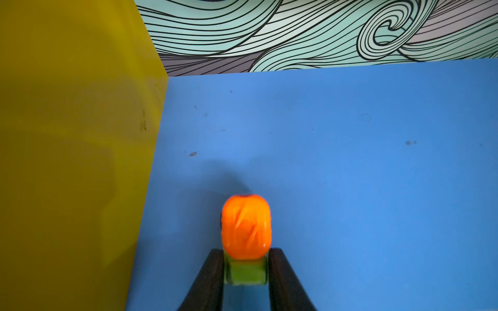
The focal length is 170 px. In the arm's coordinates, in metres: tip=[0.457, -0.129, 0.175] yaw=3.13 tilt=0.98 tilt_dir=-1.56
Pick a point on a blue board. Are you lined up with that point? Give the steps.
Blue board: at (365, 149)
Where the gripper would land if lowered vertically: (245, 257)
Offset right in the image ~ 0.099 m
Offset up in the image ~ 0.074 m
Image right, in the arm's axes = (cos(yaw), sin(yaw)) = (cos(3.13), sin(3.13)) = (-1.000, 0.012)
Image up, in the arm's axes = (-sin(yaw), cos(yaw)) = (-0.012, -1.000)
Move = offset right * image right + offset up * image up = 0.099 * (-1.000, 0.012) + 0.074 * (-0.012, -1.000) = (-0.100, -0.073) m
Goal = tip + move = (0.457, -0.129) + (-0.100, -0.073) = (0.357, -0.202) m
Length of the move = sqrt((-0.100)**2 + (-0.073)**2) = 0.124 m
Lined up (within 0.02 m)? 0.124 >= 0.02, so no
